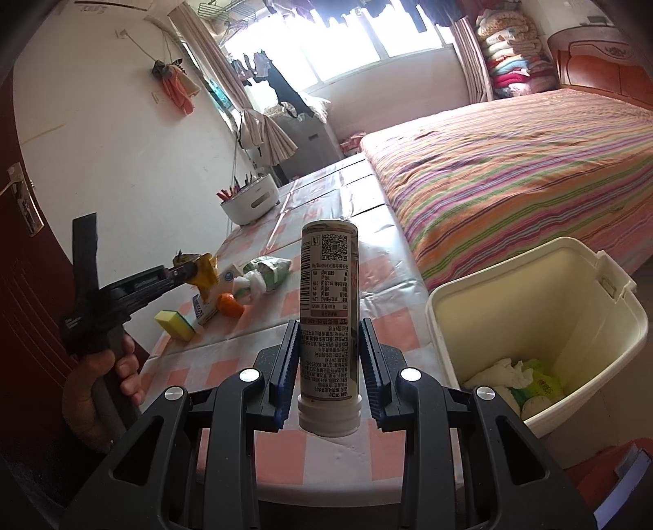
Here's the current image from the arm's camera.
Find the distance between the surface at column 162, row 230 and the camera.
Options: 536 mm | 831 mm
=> 831 mm
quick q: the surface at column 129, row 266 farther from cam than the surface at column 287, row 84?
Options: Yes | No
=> No
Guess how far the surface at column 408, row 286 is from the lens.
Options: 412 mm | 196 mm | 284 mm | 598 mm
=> 284 mm
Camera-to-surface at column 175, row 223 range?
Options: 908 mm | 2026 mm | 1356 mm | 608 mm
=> 908 mm
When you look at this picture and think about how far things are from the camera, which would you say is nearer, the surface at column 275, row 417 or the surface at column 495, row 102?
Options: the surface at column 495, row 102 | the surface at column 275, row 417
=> the surface at column 275, row 417
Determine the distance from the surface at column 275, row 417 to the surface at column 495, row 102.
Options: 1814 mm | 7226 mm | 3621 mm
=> 1814 mm
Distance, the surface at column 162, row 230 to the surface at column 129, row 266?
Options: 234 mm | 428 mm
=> 234 mm
